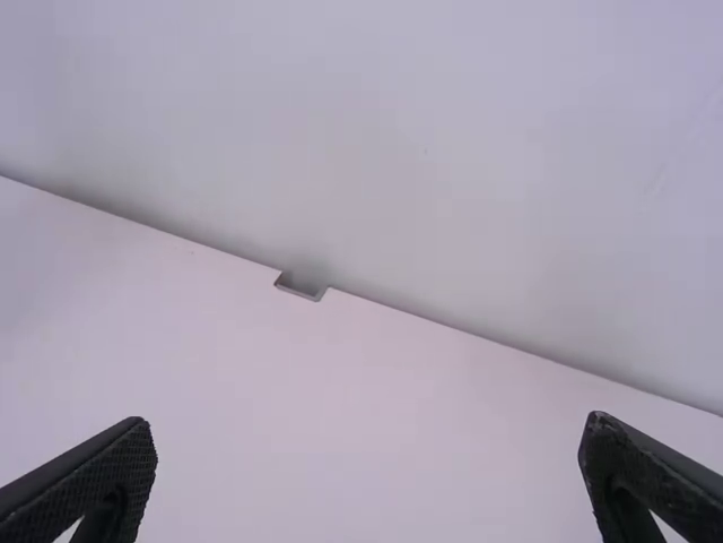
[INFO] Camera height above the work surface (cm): 40.4
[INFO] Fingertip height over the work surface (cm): 31.5
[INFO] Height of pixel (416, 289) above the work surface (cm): 2.4
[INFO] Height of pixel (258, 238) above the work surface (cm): 2.0
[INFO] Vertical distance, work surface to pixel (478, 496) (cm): 0.0
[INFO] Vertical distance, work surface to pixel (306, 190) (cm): 11.7
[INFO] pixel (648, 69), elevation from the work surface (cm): 31.9
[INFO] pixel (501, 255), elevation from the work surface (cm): 11.1
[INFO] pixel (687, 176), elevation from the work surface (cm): 24.7
